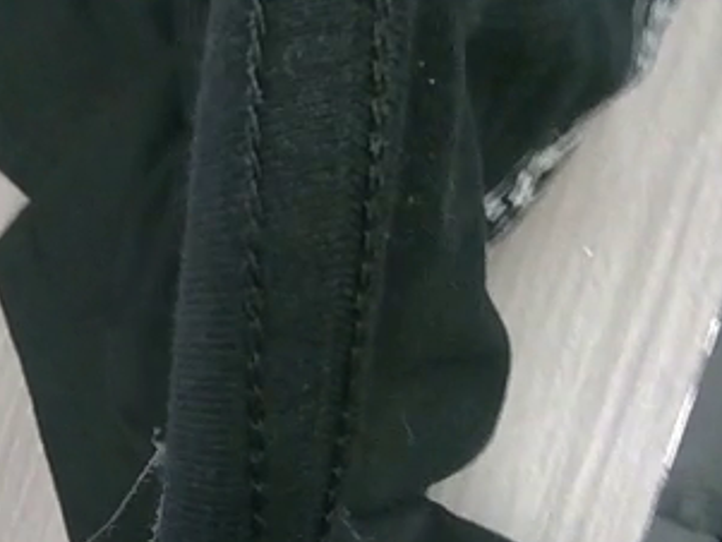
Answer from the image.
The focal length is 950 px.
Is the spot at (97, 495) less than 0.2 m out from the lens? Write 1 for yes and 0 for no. 0
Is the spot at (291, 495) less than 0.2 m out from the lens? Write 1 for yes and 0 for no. 1
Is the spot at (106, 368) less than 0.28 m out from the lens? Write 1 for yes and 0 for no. 0
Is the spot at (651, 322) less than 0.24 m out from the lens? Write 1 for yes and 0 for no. 0
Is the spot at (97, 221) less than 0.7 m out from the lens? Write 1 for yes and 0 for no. 1
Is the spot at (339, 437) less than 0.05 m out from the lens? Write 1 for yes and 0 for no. 0
